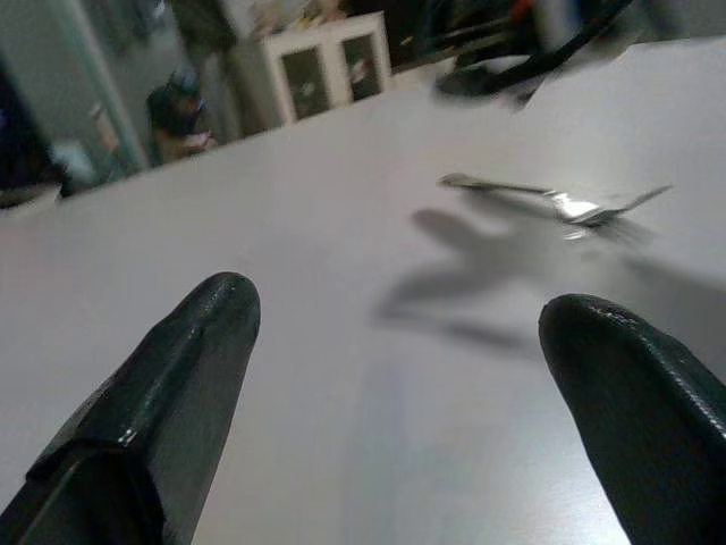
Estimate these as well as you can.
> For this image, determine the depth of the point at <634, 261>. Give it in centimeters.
25.4 cm
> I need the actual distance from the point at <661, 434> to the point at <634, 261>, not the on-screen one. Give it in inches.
8.5 in
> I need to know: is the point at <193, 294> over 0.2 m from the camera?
no
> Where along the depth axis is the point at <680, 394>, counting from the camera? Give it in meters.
0.064 m
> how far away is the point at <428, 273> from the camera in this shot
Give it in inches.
11.3 in
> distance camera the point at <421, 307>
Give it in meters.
0.254 m
